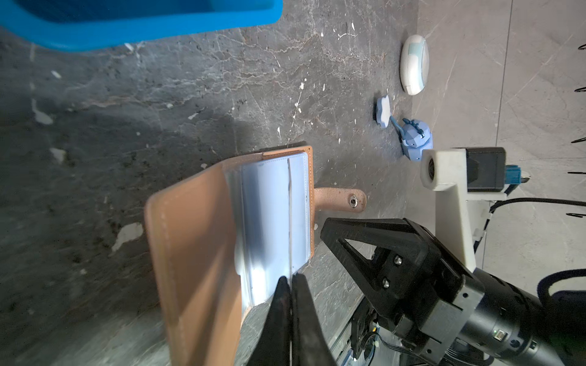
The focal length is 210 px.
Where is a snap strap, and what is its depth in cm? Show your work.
Pixel: (340, 200)
Edges: (339, 210), (340, 188)
Size in pixels = √((340 - 339)² + (210 - 188)²) = 22 px
True size ≈ 2.0 cm
Depth = focal length × true size / size in pixels = 210 × 2.0 / 22 = 19.1 cm
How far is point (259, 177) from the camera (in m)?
0.14
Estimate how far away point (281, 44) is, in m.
0.16
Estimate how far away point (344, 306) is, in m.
0.29
